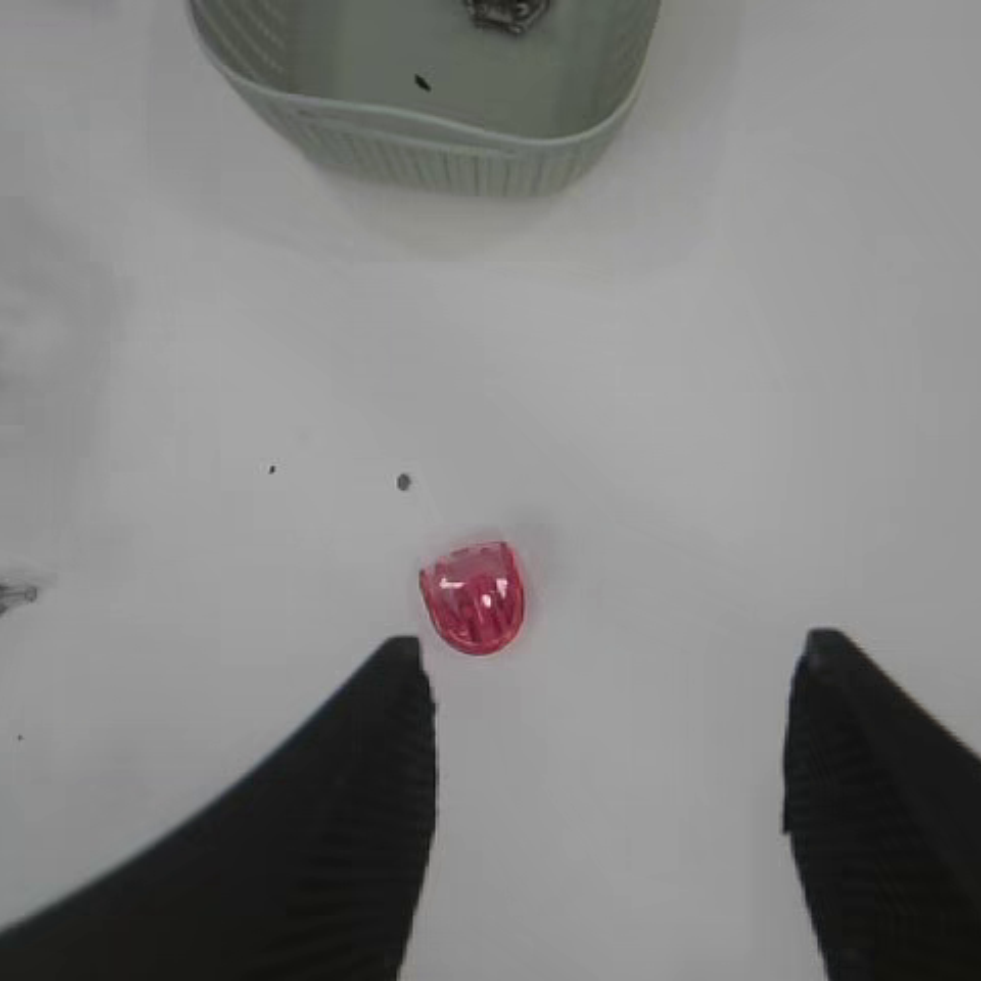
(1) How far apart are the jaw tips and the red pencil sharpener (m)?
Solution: 0.266 m, roughly.
